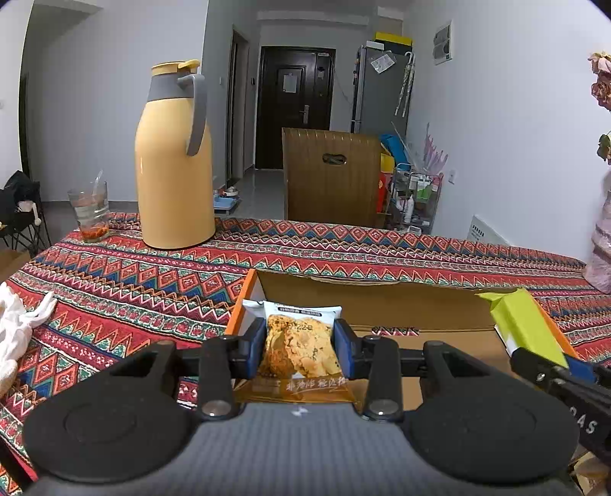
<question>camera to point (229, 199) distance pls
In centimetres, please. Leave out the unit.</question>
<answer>268.5</answer>
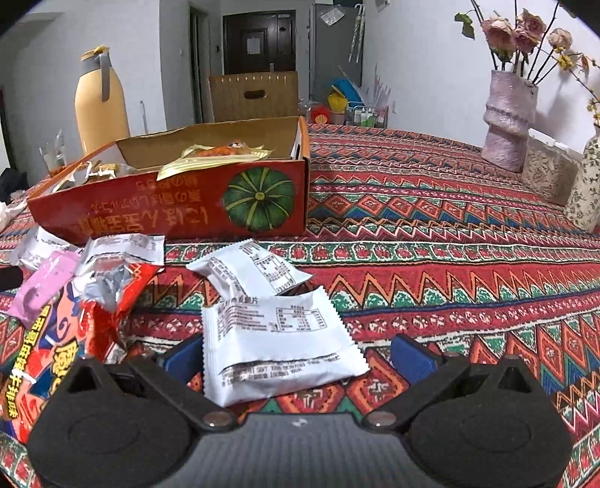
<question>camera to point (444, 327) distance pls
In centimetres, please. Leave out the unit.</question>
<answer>16.5</answer>
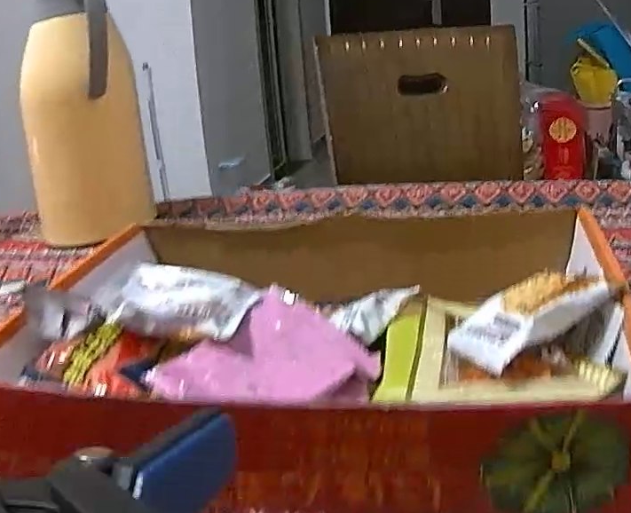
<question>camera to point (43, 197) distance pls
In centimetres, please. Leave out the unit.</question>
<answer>70.8</answer>
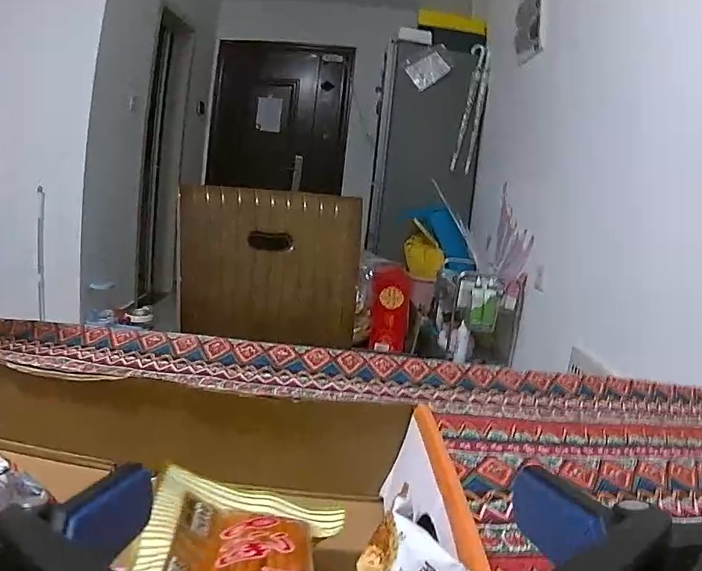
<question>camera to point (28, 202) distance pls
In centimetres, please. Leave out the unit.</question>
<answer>254.7</answer>
